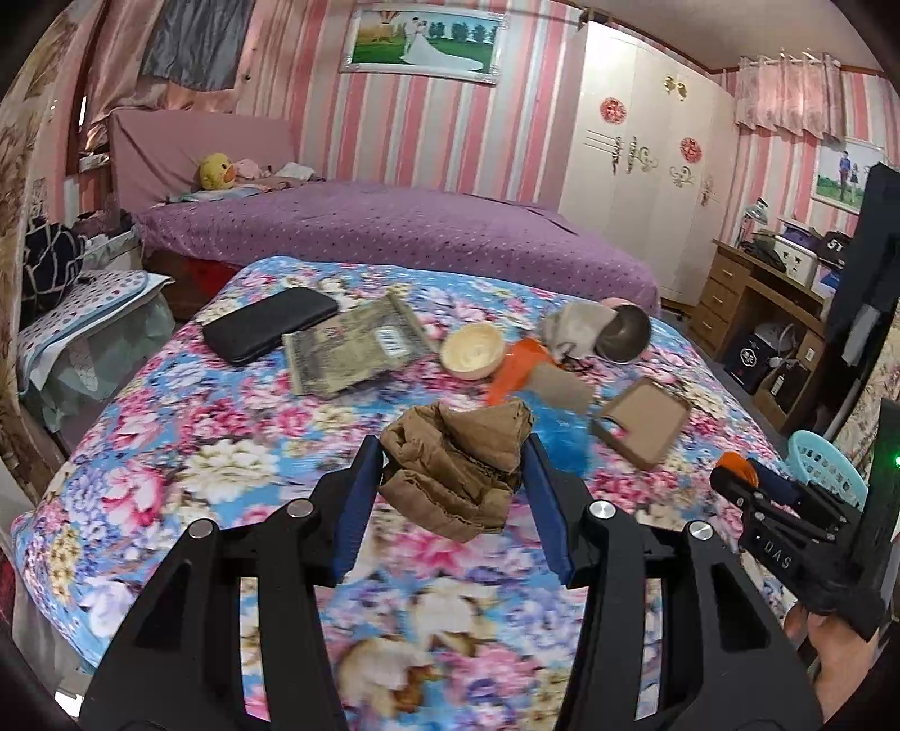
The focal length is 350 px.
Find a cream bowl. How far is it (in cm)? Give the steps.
Position in the image: (471, 351)
Edges: (453, 375), (495, 325)
Span in pixels = √((495 − 453)² + (375 − 325)²) = 65 px
Real span ≈ 6.4 cm
Distance from the camera = focal length × real span ÷ span in pixels = 350 × 6.4 ÷ 65 = 34.5 cm
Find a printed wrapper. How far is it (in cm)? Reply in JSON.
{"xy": [352, 349], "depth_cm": 29.1}
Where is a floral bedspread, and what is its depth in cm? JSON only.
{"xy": [186, 450], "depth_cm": 18.2}
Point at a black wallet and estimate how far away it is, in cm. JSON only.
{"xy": [270, 332], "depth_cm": 31.1}
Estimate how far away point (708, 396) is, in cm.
34.5
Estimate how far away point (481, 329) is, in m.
0.337
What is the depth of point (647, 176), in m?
2.037
